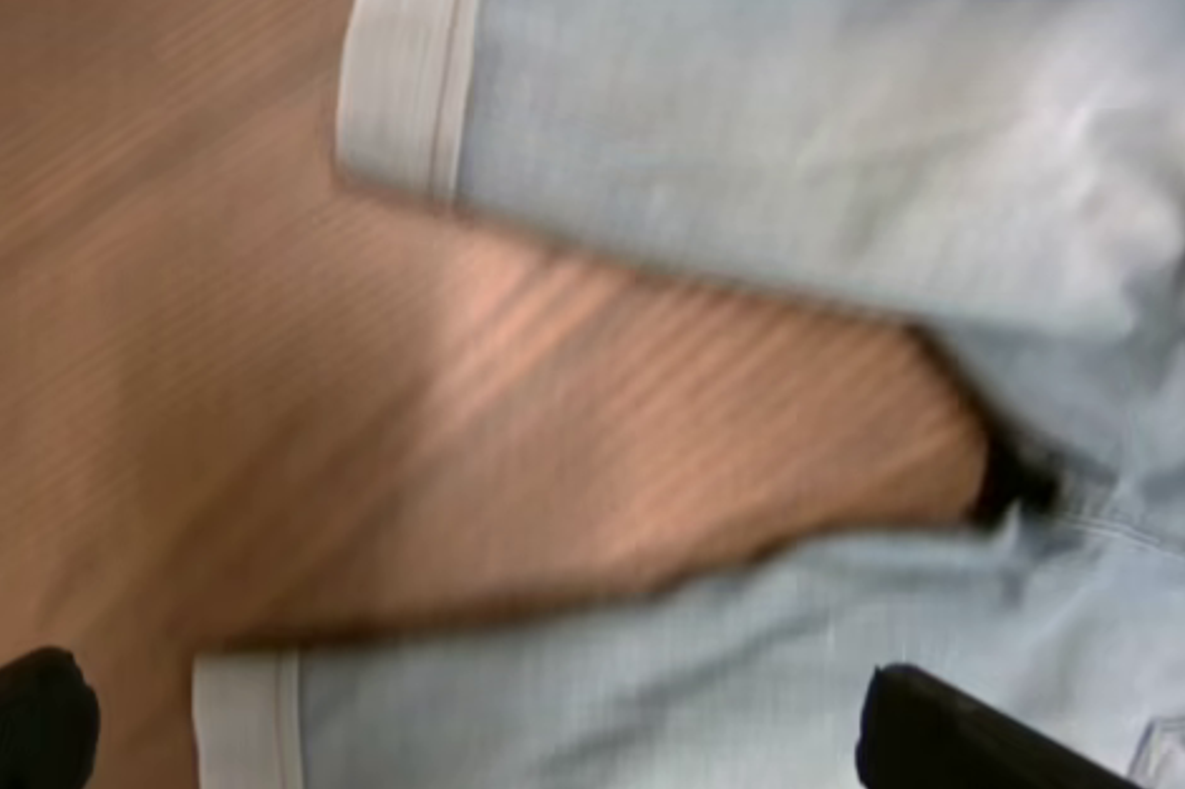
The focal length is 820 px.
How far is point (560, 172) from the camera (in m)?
0.265
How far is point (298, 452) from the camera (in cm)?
26.5
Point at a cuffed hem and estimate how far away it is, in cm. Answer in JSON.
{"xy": [409, 39], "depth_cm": 25.7}
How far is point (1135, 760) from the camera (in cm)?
29.7
